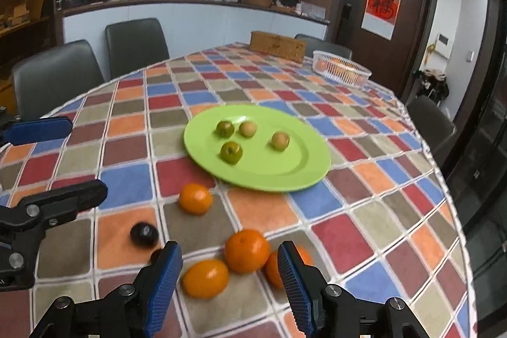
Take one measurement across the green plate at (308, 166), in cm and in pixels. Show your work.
True span ≈ 21.7 cm
Edges: (183, 131), (330, 164)
Span in pixels = √((330 − 183)² + (164 − 131)²) = 151 px
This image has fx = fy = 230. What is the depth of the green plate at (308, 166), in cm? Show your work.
Distance = focal length × true span ÷ span in pixels = 230 × 21.7 ÷ 151 = 33.1 cm
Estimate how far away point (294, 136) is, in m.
0.370
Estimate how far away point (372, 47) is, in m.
1.677
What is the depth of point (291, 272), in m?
0.097
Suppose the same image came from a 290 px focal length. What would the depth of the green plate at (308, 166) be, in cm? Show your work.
Distance = focal length × true span ÷ span in pixels = 290 × 21.7 ÷ 151 = 41.7 cm
